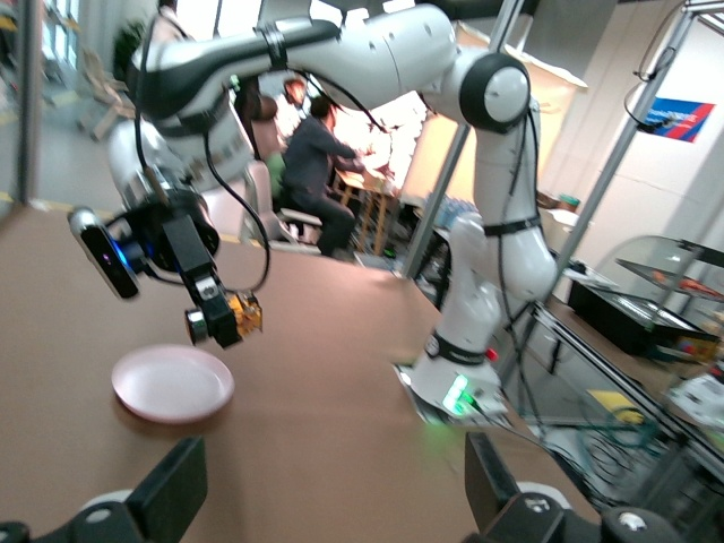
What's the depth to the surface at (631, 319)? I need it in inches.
roughly 68.7 in
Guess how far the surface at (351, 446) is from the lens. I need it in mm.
roughly 755 mm
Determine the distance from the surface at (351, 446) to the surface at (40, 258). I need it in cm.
roughly 82.5 cm
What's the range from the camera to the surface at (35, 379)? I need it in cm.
roughly 67.3 cm
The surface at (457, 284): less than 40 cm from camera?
nope
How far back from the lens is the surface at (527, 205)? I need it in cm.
roughly 74.1 cm
